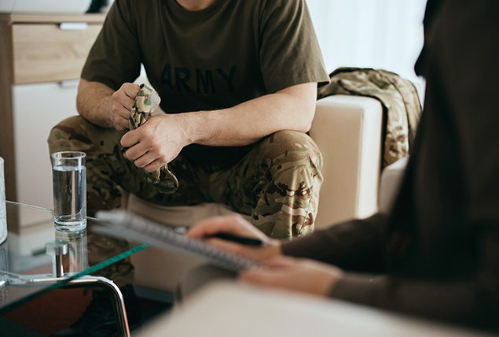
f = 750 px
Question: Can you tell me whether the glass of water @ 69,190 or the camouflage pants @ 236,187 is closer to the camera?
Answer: The glass of water.

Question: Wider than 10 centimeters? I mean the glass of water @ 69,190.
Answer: No.

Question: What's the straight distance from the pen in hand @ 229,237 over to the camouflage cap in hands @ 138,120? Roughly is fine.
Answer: 66 centimeters.

